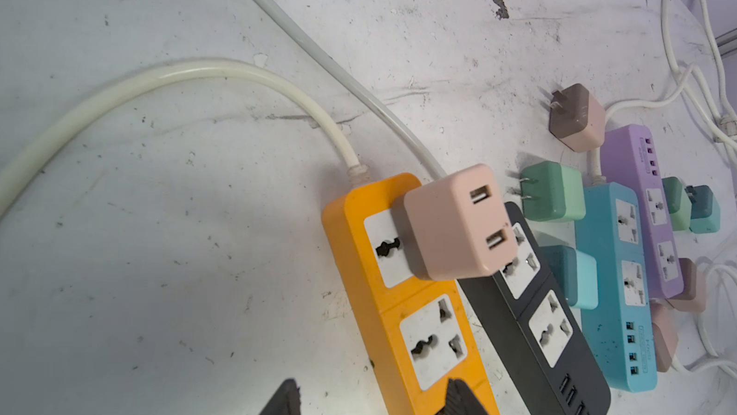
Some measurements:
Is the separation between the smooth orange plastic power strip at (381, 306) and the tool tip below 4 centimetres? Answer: no
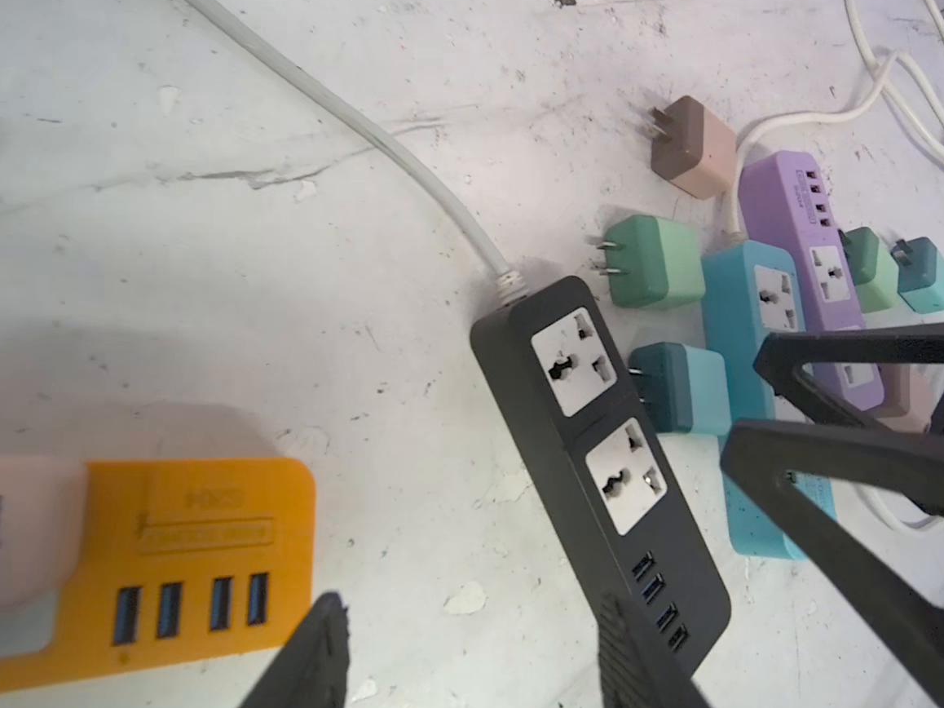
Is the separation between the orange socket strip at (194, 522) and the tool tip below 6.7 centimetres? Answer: no
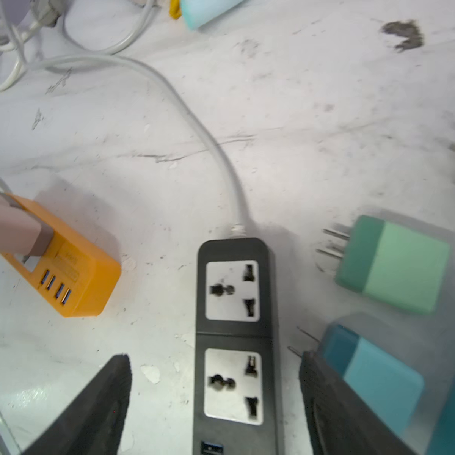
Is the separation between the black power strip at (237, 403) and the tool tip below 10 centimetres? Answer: yes
